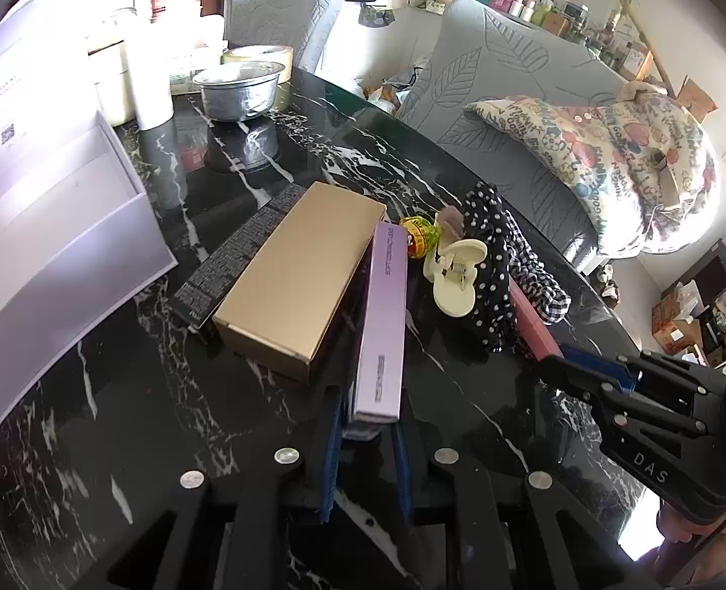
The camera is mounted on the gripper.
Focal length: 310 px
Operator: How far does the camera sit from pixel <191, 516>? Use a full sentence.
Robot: The scene depth at pixel <191, 516> is 4.9cm.
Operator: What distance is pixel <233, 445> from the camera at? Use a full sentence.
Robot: Relative to the camera, pixel <233, 445> sits at a depth of 12.1cm.
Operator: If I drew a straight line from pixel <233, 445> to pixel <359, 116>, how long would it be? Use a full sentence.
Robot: The 3D distance between pixel <233, 445> and pixel <359, 116> comes to 34.2cm.
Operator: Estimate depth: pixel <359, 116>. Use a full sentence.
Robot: In camera coordinates, pixel <359, 116> has a depth of 31.7cm.
